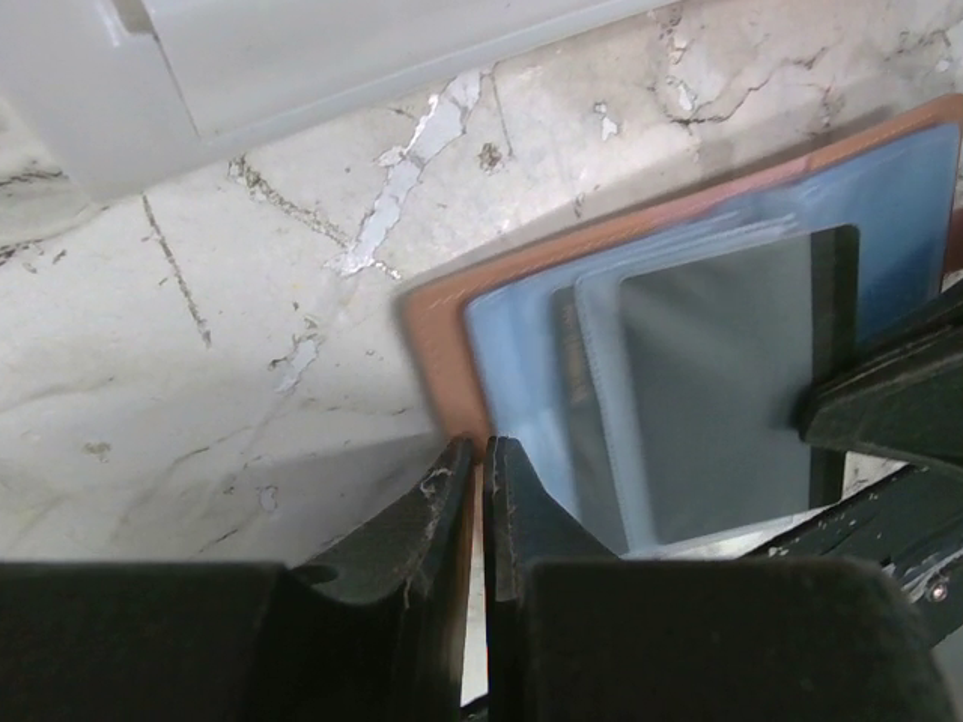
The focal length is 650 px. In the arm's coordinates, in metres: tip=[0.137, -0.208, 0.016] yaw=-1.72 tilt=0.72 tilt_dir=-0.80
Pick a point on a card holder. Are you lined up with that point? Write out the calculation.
Card holder: pixel (437, 339)
Where the gripper would land, going straight down: (469, 438)
Offset right in the image ~ -0.009 m
Offset up in the image ~ 0.026 m
Image right, in the arm's axes = (cos(yaw), sin(yaw)) = (cos(-1.72), sin(-1.72)) = (-0.149, -0.989)
Image up, in the arm's axes = (-sin(yaw), cos(yaw)) = (0.989, -0.149)
Move = offset right * image right + offset up * image up = -0.009 * (-0.149, -0.989) + 0.026 * (0.989, -0.149) = (0.027, 0.005) m
Target = tip + move = (0.137, -0.208) + (0.027, 0.005) = (0.164, -0.203) m
Distance to move = sqrt(0.027**2 + 0.005**2) = 0.027 m
Lined up (within 0.02 m)? 0.027 >= 0.02, so no
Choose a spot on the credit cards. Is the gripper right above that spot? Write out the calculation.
Credit cards: pixel (715, 375)
Where the gripper would land, going straight down: (469, 438)
Offset right in the image ~ 0.056 m
Offset up in the image ~ 0.013 m
Image right, in the arm's axes = (cos(yaw), sin(yaw)) = (cos(-1.72), sin(-1.72)) = (-0.149, -0.989)
Image up, in the arm's axes = (-sin(yaw), cos(yaw)) = (0.989, -0.149)
Move = offset right * image right + offset up * image up = 0.056 * (-0.149, -0.989) + 0.013 * (0.989, -0.149) = (0.005, -0.057) m
Target = tip + move = (0.137, -0.208) + (0.005, -0.057) = (0.142, -0.265) m
Distance to move = sqrt(0.005**2 + (-0.057)**2) = 0.057 m
Lined up (within 0.02 m)? 0.057 >= 0.02, so no
